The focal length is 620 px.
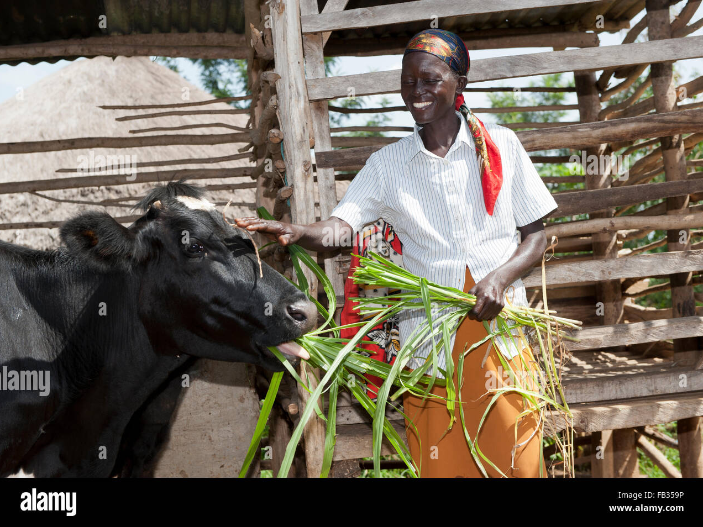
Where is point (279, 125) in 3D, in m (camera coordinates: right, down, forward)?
(-0.39, -0.75, 3.41)

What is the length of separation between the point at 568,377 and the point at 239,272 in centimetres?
284

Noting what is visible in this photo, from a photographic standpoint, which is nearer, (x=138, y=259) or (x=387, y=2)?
(x=138, y=259)

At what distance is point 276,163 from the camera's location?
11.3 ft

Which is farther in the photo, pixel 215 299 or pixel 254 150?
pixel 254 150

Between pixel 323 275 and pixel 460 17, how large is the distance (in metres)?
3.25

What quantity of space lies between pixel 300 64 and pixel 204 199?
96 cm

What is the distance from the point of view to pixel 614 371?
4772 millimetres

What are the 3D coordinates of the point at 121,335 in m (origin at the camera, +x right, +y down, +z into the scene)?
(-1.01, 0.32, 2.75)

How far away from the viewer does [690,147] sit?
5177 mm

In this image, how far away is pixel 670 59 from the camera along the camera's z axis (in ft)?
11.8

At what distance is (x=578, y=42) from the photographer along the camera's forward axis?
214 inches

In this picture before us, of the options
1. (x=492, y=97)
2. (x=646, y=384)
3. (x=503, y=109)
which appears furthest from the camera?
(x=492, y=97)

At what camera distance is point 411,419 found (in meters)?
2.53

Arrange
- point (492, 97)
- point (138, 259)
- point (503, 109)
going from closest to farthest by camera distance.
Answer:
point (138, 259) < point (503, 109) < point (492, 97)

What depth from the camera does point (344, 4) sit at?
3443 mm

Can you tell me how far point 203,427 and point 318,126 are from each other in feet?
7.30

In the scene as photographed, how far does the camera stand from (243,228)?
2.36 m

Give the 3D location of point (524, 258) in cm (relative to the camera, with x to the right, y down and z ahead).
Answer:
(63, -2, 227)

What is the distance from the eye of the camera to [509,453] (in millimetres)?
2285

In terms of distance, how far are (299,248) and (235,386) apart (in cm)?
184

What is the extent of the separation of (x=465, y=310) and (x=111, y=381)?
62.7 inches

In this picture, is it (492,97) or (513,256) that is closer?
(513,256)
